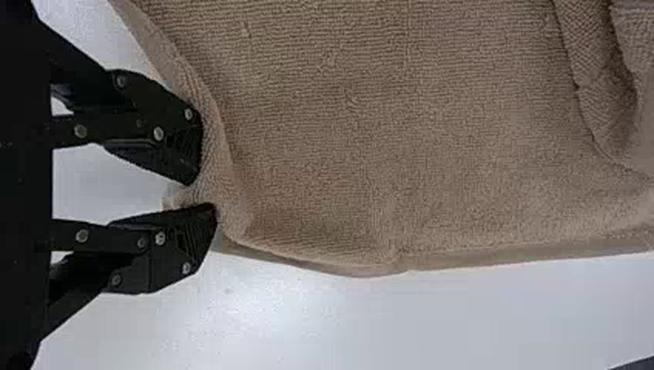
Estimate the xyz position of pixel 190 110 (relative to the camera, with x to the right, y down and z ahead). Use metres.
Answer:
(-0.072, -0.037, 0.170)

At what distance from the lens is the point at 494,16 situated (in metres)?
0.18

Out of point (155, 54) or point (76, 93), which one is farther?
point (155, 54)

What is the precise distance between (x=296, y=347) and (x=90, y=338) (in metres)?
0.14

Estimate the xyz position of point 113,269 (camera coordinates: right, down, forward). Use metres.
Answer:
(-0.087, 0.034, 0.132)

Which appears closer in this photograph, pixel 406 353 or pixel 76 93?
pixel 76 93

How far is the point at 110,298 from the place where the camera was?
0.21 m

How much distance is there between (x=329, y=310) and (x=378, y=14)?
0.612ft

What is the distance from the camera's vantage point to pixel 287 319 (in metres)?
0.23

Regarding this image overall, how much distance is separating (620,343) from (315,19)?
32.5 cm

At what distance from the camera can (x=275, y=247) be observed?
21.4 centimetres

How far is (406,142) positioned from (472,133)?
41 mm

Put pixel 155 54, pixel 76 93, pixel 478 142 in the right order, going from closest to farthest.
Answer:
1. pixel 76 93
2. pixel 155 54
3. pixel 478 142

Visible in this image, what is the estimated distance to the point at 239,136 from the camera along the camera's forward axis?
0.651ft

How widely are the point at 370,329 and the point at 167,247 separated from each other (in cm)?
15.2

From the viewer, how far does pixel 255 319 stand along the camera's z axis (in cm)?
22.6

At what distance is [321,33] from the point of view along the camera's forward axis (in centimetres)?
18.0

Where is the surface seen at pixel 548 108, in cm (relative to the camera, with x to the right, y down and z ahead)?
(13.1, -4.5, 20.1)

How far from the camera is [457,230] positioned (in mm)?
228

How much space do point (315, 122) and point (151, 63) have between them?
0.09 meters

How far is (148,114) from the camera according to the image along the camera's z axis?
0.15 meters

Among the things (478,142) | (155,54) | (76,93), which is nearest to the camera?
(76,93)

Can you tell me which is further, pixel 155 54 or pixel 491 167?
pixel 491 167
